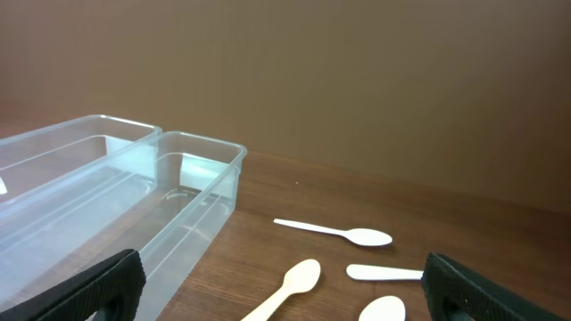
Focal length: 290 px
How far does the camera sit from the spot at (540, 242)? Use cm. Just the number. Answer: 47
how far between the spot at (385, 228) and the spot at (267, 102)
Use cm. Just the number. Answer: 34
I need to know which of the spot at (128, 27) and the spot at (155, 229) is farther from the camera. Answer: spot at (128, 27)
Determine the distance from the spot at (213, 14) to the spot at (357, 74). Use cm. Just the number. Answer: 30
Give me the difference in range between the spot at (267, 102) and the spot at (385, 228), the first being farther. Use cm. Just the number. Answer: 16
